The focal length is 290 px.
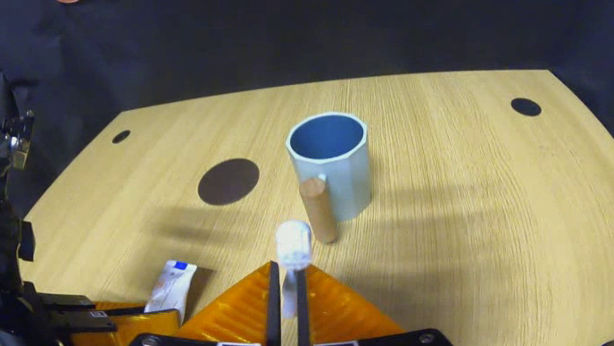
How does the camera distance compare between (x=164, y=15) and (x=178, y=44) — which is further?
(x=178, y=44)

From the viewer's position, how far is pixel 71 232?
0.40 meters

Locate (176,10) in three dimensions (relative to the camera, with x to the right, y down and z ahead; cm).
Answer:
(-23.8, -33.7, 40.7)

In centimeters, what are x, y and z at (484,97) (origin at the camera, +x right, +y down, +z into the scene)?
(29.5, -13.0, 39.1)

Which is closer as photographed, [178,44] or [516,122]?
[516,122]

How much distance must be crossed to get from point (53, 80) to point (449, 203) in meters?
0.88

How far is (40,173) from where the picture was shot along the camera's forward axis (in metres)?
0.61

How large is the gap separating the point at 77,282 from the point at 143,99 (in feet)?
1.74

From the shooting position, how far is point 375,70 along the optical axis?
0.51 metres

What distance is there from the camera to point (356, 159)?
24.0cm

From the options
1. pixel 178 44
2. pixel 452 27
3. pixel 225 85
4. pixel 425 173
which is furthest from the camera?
pixel 225 85

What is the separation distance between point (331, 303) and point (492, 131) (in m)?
0.35

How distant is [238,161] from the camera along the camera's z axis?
41.6cm

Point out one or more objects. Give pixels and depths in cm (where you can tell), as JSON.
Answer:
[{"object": "pale green cup", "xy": [332, 166], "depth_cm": 23.5}, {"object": "white toothbrush", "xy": [294, 244]}, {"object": "coaster", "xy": [228, 182], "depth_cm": 38.8}]

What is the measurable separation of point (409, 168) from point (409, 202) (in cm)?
5.6

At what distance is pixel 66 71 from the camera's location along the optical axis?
49.4 centimetres

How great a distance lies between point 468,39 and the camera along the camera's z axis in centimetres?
41.3

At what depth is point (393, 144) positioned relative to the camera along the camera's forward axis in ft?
1.22
